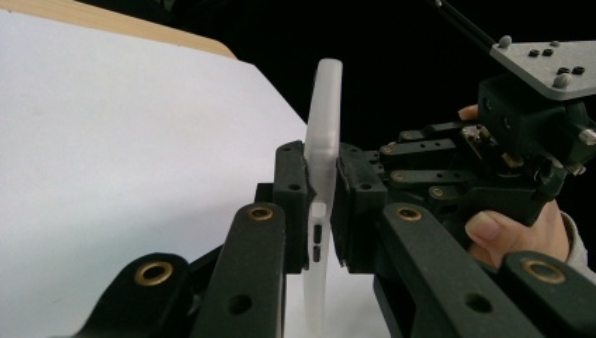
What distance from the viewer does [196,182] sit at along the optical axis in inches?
12.29

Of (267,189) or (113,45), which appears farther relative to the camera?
(113,45)

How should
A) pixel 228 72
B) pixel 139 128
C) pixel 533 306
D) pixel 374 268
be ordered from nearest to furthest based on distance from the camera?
1. pixel 533 306
2. pixel 374 268
3. pixel 139 128
4. pixel 228 72

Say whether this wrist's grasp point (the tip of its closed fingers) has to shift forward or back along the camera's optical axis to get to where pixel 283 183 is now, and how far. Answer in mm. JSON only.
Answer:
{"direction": "back", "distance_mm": 25}

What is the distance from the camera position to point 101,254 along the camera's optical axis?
0.21m

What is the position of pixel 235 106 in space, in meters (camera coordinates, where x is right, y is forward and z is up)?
(-0.095, 0.469, 0.096)

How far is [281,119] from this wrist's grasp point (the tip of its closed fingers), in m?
0.44

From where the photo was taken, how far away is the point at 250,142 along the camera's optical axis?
428 millimetres

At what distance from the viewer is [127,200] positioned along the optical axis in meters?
0.25

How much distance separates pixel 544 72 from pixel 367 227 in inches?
6.09

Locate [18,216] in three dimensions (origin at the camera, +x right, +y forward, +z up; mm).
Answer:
(-178, 194, -30)

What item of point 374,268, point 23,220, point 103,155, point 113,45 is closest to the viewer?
point 374,268

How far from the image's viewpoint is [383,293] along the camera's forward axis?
0.07 metres

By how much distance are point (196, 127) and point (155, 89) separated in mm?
67

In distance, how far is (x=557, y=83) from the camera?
6.10 inches

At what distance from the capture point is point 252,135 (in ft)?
1.45

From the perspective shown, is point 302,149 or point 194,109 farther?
point 194,109

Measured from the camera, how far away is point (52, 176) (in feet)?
0.73

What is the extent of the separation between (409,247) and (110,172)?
26.5 centimetres

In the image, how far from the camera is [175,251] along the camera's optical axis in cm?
24.7

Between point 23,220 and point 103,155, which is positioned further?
point 103,155

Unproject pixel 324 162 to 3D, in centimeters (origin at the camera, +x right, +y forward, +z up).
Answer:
(0.9, 10.0, 0.2)

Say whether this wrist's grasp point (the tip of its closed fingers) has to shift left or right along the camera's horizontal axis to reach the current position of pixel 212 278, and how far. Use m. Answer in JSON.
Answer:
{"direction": "left", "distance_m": 0.025}

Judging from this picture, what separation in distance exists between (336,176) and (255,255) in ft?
0.15

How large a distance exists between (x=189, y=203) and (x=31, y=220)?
0.12 m

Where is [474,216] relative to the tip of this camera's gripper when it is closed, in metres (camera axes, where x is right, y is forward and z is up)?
(0.094, 0.067, -0.026)

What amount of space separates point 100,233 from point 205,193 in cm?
10.6
